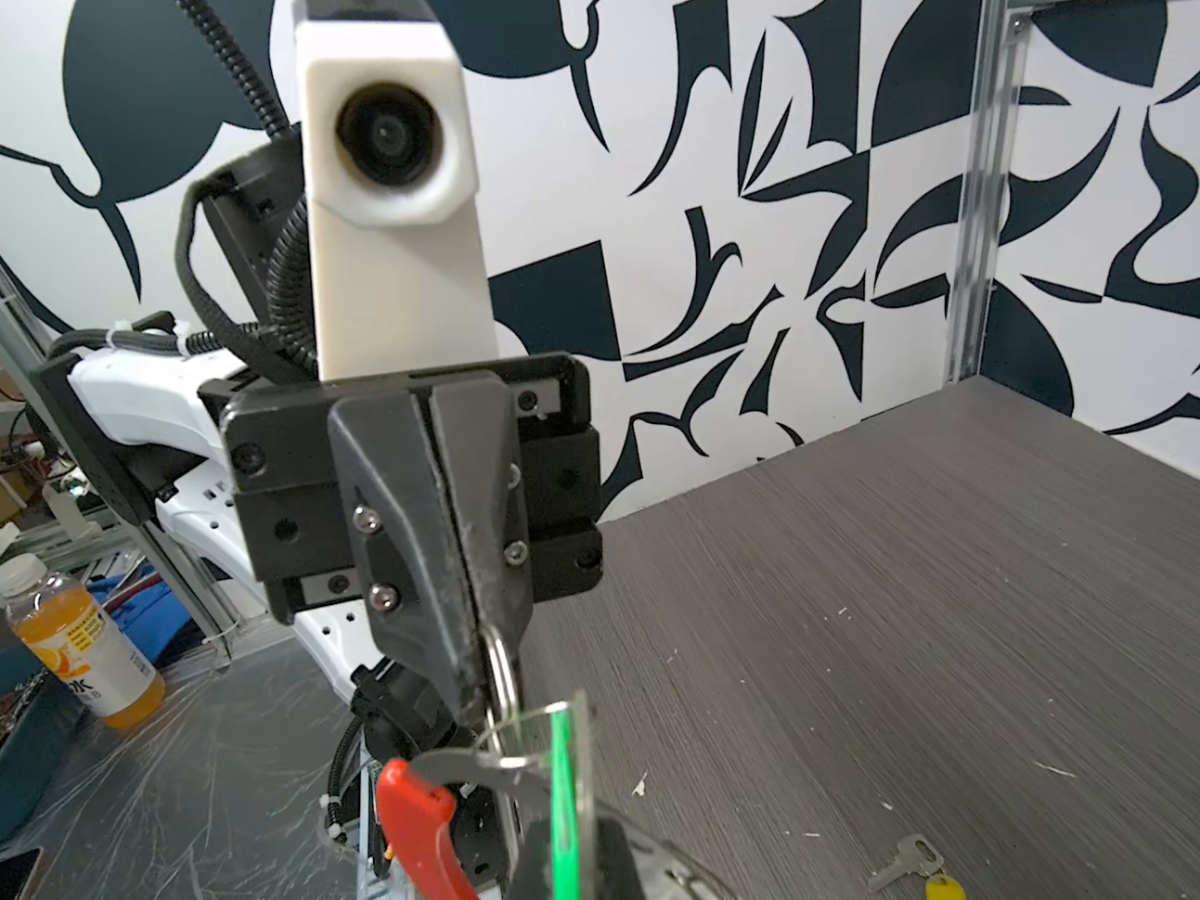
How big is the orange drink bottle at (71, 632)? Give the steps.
Physical size ≈ 20.1 cm
Edge pixels: (5, 562), (149, 715)
Size in pixels = √((149 − 5)² + (715 − 562)²) = 210 px
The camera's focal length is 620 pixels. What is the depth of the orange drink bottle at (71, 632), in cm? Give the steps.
Distance = focal length × physical size ÷ size in pixels = 620 × 20.1 ÷ 210 = 59.3 cm
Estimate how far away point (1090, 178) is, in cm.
65.5
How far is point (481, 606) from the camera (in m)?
0.117
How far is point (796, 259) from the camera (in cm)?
75.5
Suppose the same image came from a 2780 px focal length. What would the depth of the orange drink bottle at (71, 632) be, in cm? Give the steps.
Distance = focal length × physical size ÷ size in pixels = 2780 × 20.1 ÷ 210 = 266.1 cm
